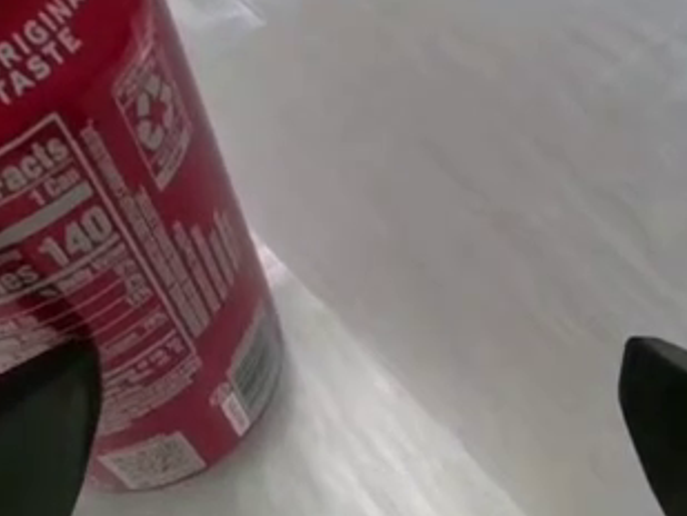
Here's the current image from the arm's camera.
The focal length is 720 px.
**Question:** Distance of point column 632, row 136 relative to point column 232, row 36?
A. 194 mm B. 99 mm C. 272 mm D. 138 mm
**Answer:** D. 138 mm

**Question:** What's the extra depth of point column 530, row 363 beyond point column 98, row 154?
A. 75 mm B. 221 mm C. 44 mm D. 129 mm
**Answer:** A. 75 mm

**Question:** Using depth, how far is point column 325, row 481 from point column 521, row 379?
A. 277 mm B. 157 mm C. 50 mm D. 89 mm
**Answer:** C. 50 mm

